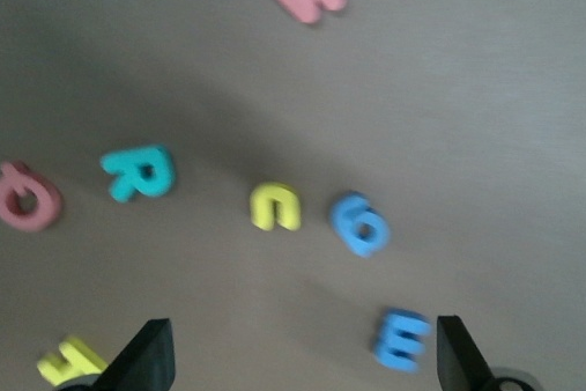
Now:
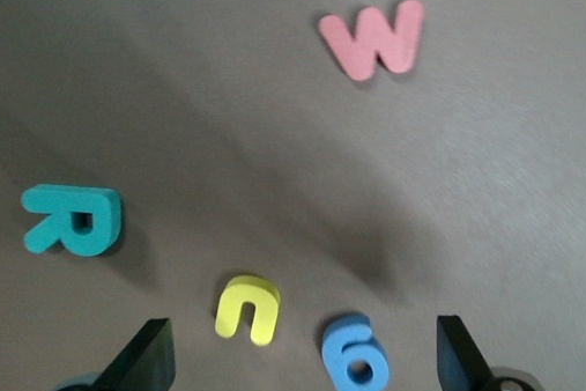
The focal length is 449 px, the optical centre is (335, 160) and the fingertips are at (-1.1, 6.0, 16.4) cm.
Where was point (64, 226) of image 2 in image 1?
[135, 177]
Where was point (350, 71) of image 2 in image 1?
[300, 17]
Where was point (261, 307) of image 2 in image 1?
[284, 201]
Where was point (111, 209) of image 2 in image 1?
[164, 159]
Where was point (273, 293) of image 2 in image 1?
[291, 191]
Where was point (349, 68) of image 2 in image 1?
[299, 15]
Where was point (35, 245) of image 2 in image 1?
[118, 195]
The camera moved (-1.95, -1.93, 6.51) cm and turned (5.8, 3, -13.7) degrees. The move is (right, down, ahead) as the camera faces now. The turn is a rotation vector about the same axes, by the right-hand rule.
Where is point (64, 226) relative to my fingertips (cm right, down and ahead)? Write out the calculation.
In image 1: (135, 177)
Lens distortion: small
Corrected for the turn = (135, 177) rotated by (-5.8, -3, 13.7) degrees = (102, 171)
Disparity in y = 171 - 226 = -55 px
Pixels from centre = 171 - 160 = 11 px
Depth = (focal length · move down - pixels from centre · move ahead) / disparity = (449 · (-1.93) - 11 · 6.51) / (-55) = (-866.57 - 71.61) / (-55) = -938.18 / (-55) = 17.1 cm
Right of the camera ≈ -10.5 cm
Down from the camera ≈ 2.5 cm
Offset = (right, down, depth) - fingertips = (-10.5, 2.5, 17.1) - (-1.1, 6.0, 16.4) = (-9.4, -3.5, 0.7) cm
Between the fingers? no
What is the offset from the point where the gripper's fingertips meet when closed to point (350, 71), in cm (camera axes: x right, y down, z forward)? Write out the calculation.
In image 1: (300, 17)
Lens distortion: small
Corrected for the turn = (300, 17) rotated by (-5.8, -3, 13.7) degrees = (307, 58)
Disparity in x = 307 - 350 = -43 px
Pixels from centre = 307 - 335 = -28 px
Depth = (focal length · move right - pixels from centre · move ahead) / disparity = (449 · (-1.95) - (-28) · 6.51) / (-43) = (-875.55 - (-182.28)) / (-43) = -693.27 / (-43) = 16.1 cm
Right of the camera = (x - centre x) · depth / focal length = (350 - 335) · 16.1 / 449 = 0.5 cm
Down from the camera = (y - centre y) · depth / focal length = (71 - 160) · 16.1 / 449 = -3.2 cm
Offset = (right, down, depth) - fingertips = (0.5, -3.2, 16.1) - (-1.1, 6.0, 16.4) = (1.6, -9.2, -0.3) cm
Between the fingers? no
